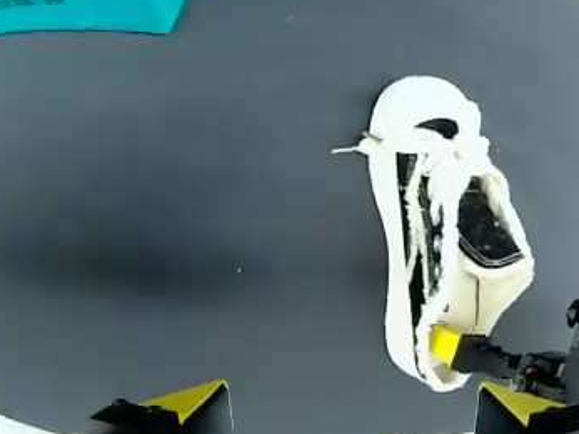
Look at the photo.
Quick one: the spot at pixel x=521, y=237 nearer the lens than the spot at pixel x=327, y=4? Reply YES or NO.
YES

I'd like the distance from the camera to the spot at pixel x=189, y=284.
26.7 cm

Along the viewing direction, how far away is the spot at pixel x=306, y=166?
28.0 cm

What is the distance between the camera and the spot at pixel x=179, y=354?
26.4 cm

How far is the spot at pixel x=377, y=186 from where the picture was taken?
28.3 cm

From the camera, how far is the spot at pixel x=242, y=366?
27.2 cm

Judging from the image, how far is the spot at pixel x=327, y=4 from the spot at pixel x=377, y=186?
17.8 cm

